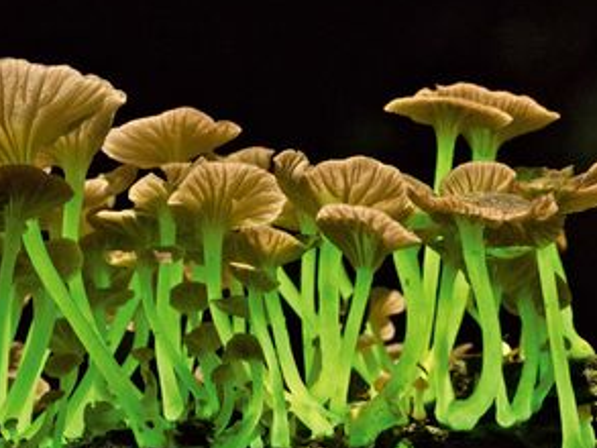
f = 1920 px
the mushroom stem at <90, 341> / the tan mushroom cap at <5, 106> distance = 3.0 cm
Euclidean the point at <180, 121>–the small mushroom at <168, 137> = 0.4 cm
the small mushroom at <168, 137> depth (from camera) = 22.8 cm
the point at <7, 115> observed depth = 21.0 cm
